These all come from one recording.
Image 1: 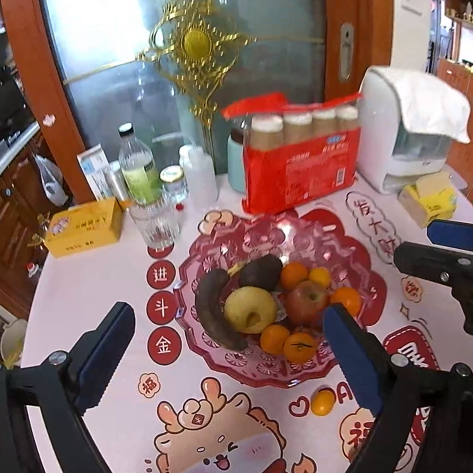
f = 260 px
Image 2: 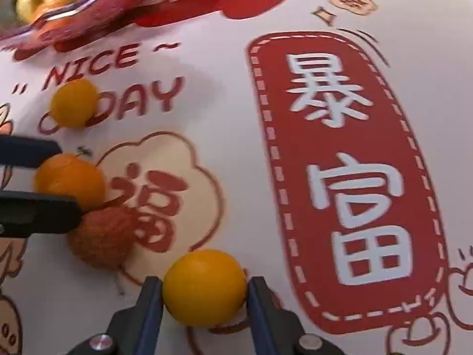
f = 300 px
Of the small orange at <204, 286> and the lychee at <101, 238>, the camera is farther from the lychee.
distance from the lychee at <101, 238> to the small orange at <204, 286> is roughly 5.5 cm
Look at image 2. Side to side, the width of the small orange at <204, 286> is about 3.2 cm.
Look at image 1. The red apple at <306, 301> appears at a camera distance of 32.0 cm.
